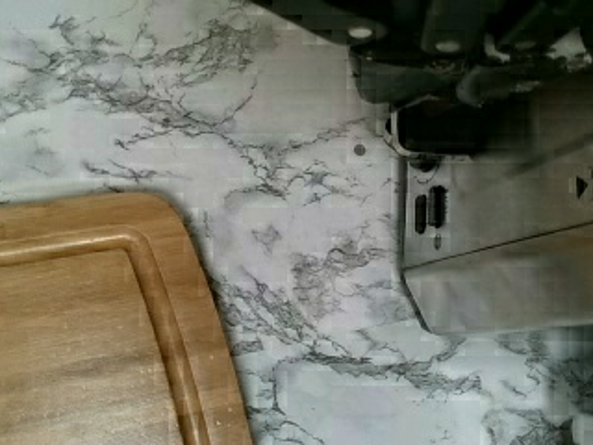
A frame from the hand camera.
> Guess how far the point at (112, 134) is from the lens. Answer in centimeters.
About 26 centimeters
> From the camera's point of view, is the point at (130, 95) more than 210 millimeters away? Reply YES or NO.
YES
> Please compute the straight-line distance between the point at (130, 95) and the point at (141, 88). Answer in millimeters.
About 6 millimeters
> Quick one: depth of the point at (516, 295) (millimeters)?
About 173 millimeters
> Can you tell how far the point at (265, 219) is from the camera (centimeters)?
About 27 centimeters
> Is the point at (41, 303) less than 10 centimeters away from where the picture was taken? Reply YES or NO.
NO
